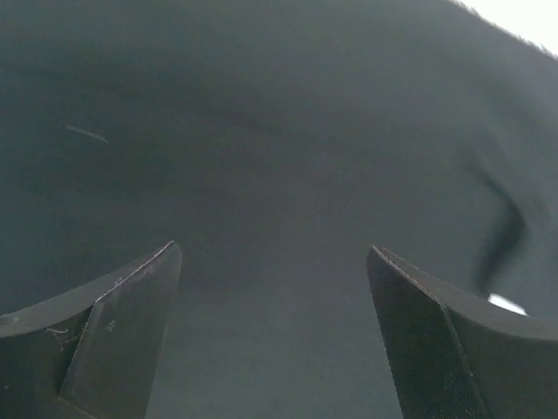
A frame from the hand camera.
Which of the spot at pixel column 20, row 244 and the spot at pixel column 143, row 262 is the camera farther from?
The spot at pixel column 20, row 244.
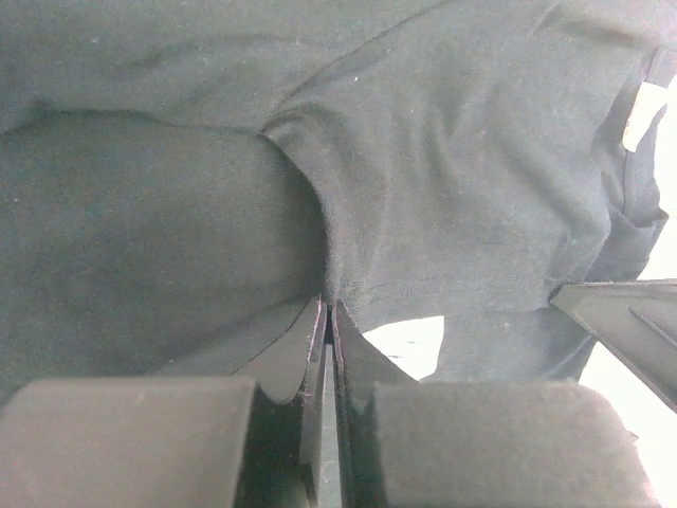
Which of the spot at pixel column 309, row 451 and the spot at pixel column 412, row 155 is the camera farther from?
The spot at pixel column 412, row 155.
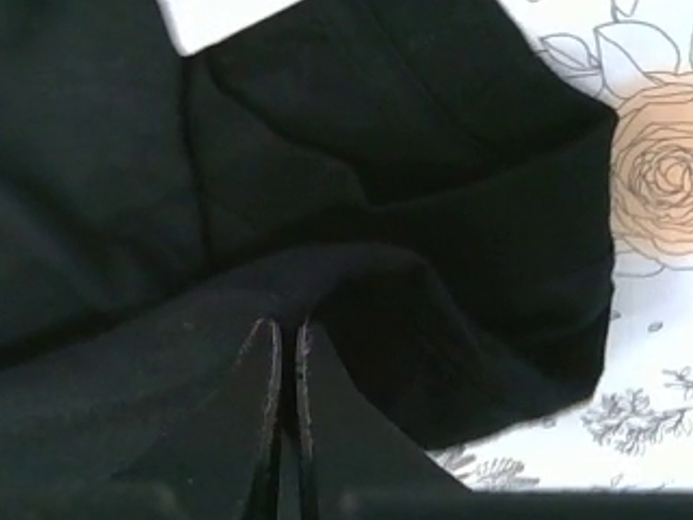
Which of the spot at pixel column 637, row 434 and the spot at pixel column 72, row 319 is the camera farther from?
The spot at pixel column 72, row 319.
